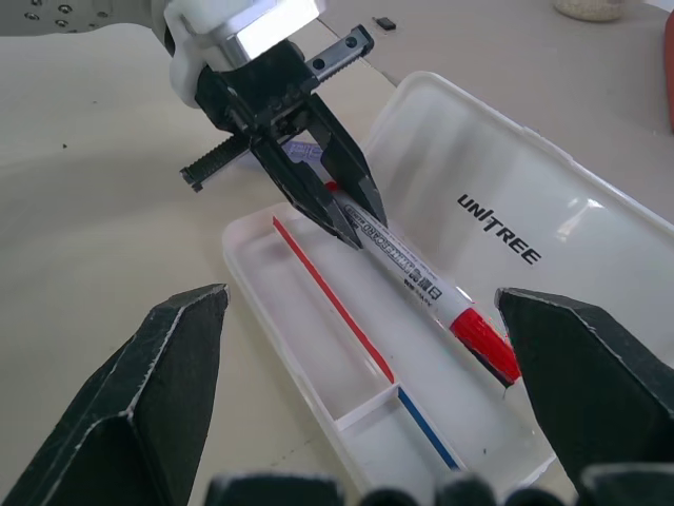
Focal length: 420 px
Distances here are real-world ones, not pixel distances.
> how far between point <550, 357> and point <264, 73>
About 16.1 cm
> What is the range offset of point <186, 227> behind point <264, 73>?
About 8.9 cm
> What's the camera depth reading for point <310, 85>?
About 19.0 cm
